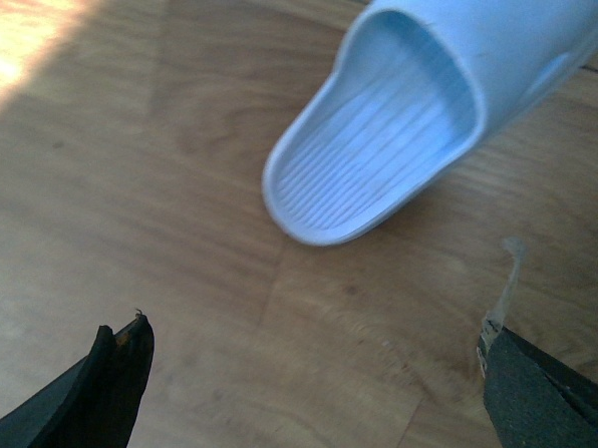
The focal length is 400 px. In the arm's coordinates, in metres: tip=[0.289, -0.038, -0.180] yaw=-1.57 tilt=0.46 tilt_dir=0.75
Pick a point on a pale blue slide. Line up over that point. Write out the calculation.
Pale blue slide: pixel (429, 77)
Going straight down, the gripper lands at: (374, 230)
Gap right in the picture ≈ 0.027 m
Gap up in the picture ≈ 0.092 m
Picture right, in the arm's axes = (cos(yaw), sin(yaw)) = (cos(-1.57), sin(-1.57)) = (0.001, -1.000)
Picture up, in the arm's axes = (-sin(yaw), cos(yaw)) = (1.000, 0.001)
Move = gap right * picture right + gap up * picture up = 0.027 * (0.001, -1.000) + 0.092 * (1.000, 0.001) = (0.092, -0.027) m
Goal = tip + move = (0.289, -0.038) + (0.092, -0.027) = (0.381, -0.065) m
Distance to move = sqrt(0.092^2 + (-0.027)^2) = 0.096 m
Lined up already (within 0.02 m)? 0.096 >= 0.02, so no
